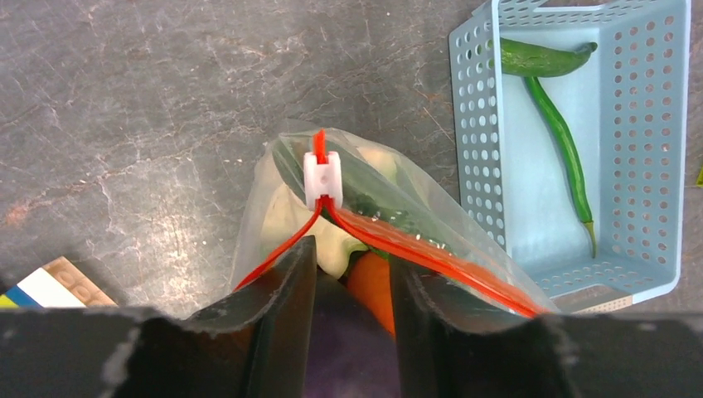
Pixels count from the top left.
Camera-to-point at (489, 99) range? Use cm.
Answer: 29.4 centimetres
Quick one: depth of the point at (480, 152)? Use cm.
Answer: 32.2 centimetres
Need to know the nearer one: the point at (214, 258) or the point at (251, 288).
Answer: The point at (251, 288)
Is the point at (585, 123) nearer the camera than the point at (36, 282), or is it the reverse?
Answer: The point at (36, 282)
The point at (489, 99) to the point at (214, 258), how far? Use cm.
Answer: 27.0 centimetres
